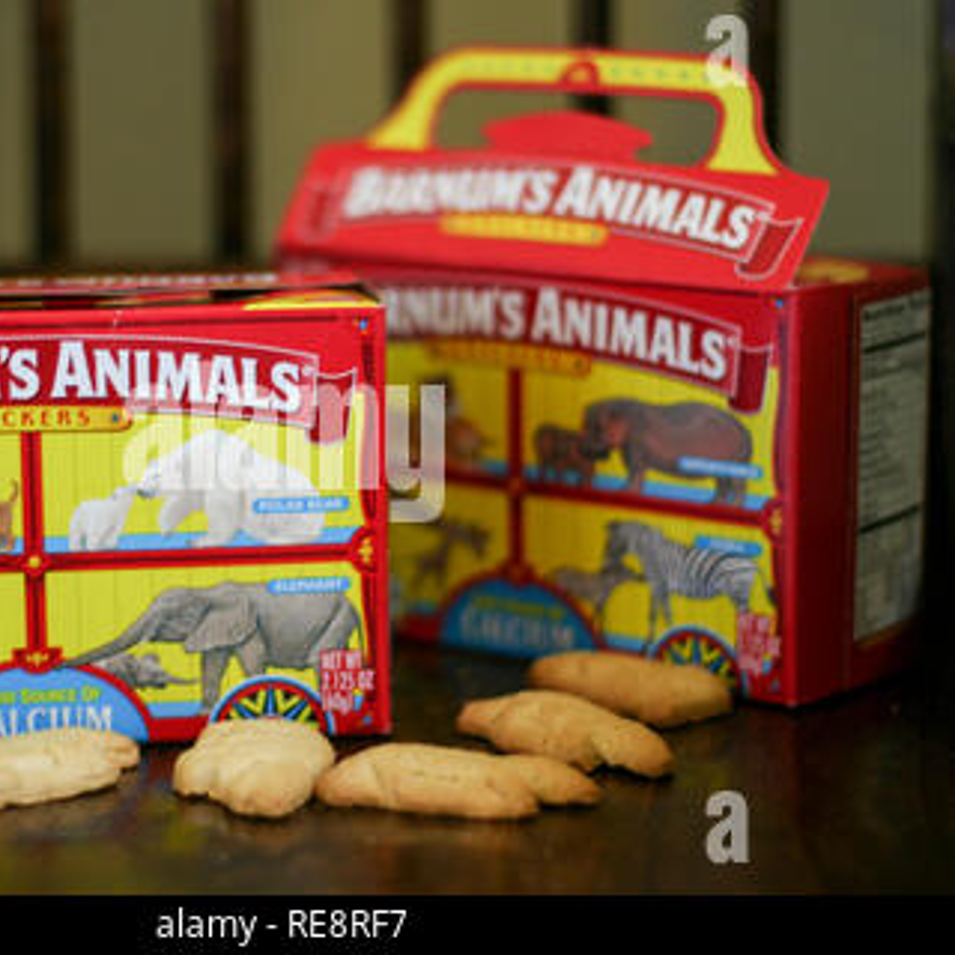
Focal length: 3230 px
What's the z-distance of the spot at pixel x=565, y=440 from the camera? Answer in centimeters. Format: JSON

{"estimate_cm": 62.4}

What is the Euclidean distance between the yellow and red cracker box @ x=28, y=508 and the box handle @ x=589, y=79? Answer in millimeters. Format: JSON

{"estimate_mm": 152}

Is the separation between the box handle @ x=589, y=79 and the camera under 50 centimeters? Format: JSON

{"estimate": false}

